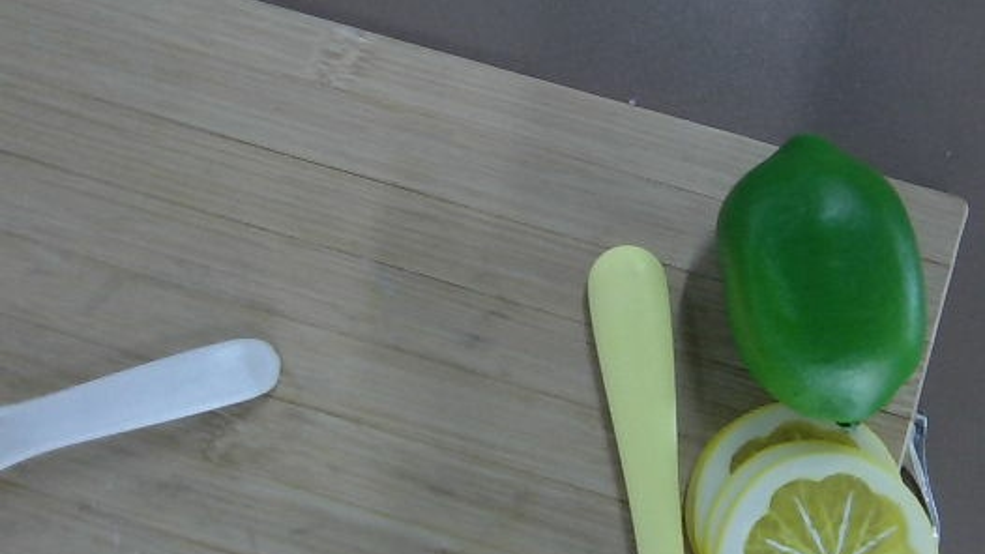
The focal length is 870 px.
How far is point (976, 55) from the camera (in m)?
0.269
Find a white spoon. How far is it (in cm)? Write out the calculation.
Position in the image: (197, 380)
Opposite edges: (127, 369), (143, 425)
Size in the image = sqrt((143 - 127)**2 + (425 - 369)**2) = 58 px
Physical size ~ 1.6 cm
Depth = focal length * physical size / size in the image = 870 * 1.6 / 58 = 24.0 cm
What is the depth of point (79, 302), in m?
0.253
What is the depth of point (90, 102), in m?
0.257
